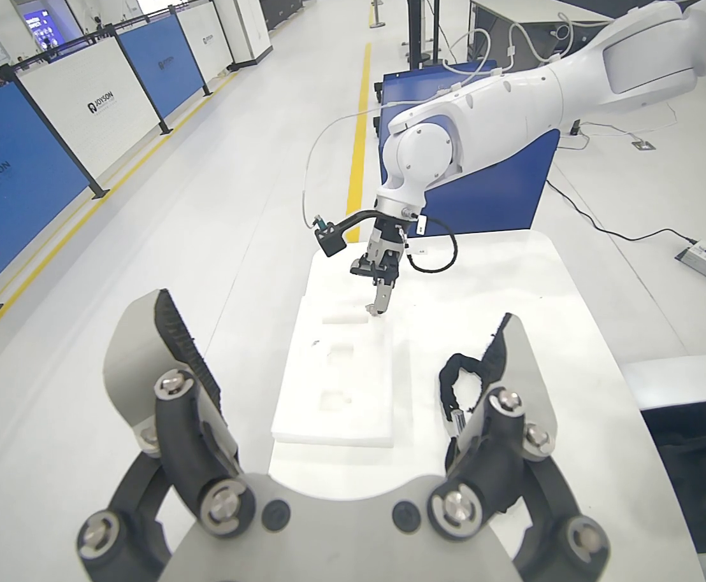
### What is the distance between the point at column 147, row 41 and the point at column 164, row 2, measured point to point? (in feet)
7.2 feet

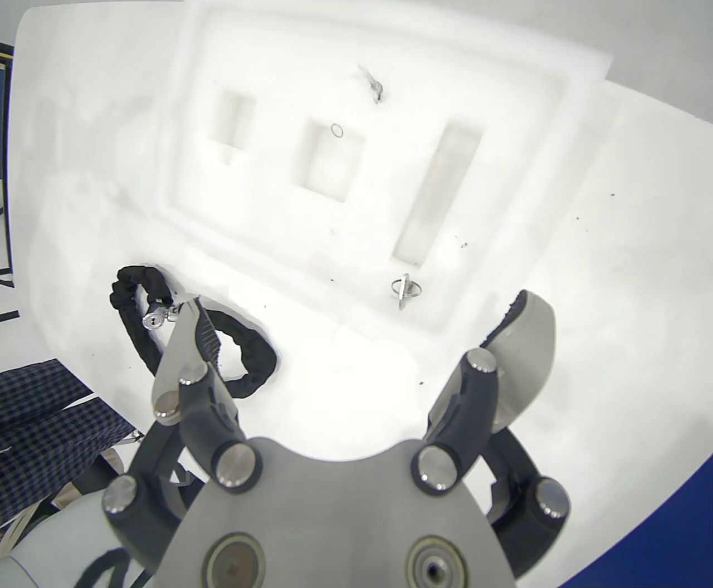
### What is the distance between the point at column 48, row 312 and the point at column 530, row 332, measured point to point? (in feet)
2.4 feet

